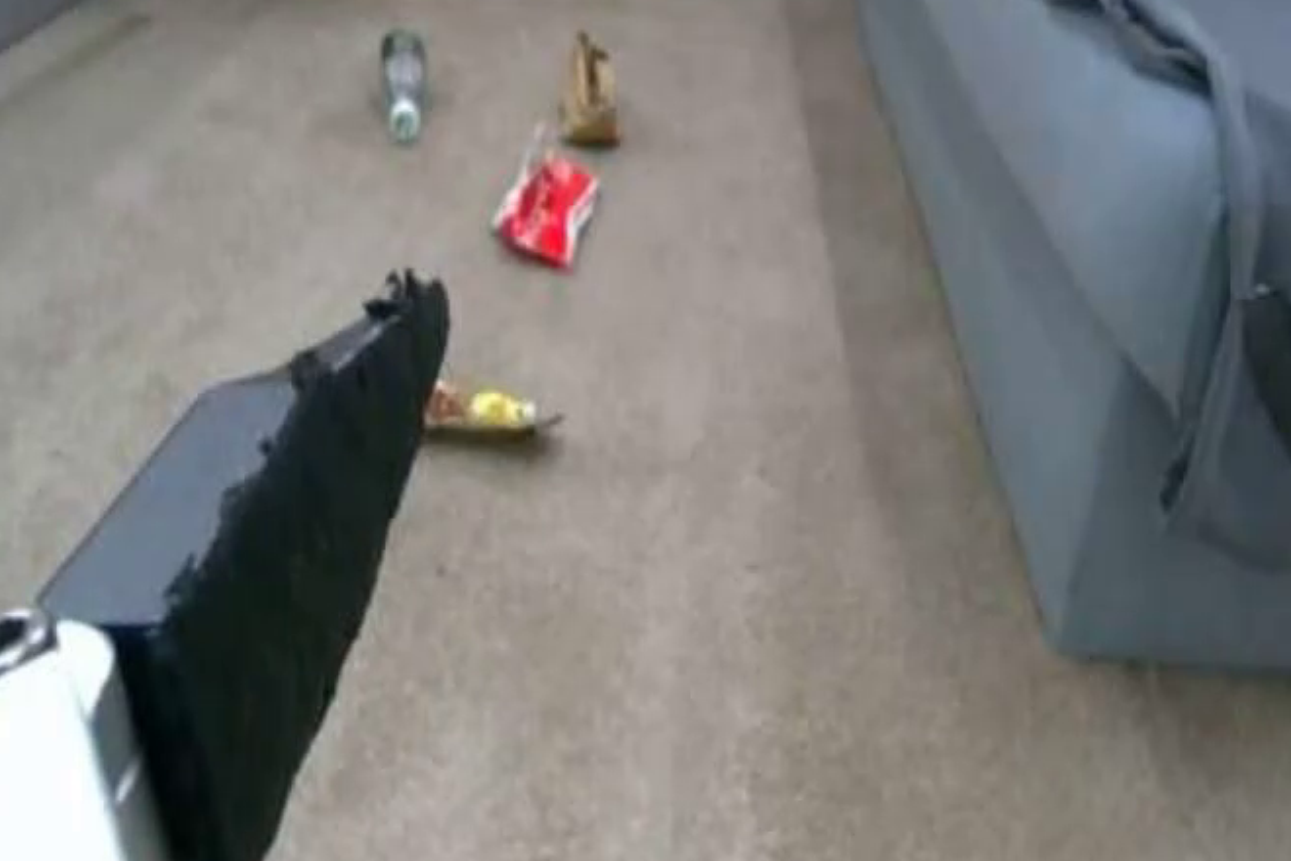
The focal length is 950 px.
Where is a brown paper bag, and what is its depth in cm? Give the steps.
Location: (589, 92)
Edges: (588, 36), (588, 147)
Size in pixels = 147 - 36 = 111 px
Real size ≈ 14.6 cm
Distance = focal length · real size / size in pixels = 950 · 14.6 / 111 = 125.0 cm
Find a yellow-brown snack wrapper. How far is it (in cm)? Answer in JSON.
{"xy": [482, 407], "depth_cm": 76.1}
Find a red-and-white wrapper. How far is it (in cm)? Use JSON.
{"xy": [546, 206], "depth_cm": 102.3}
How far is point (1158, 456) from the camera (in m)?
0.580
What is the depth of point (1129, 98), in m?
0.537
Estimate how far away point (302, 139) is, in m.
1.142
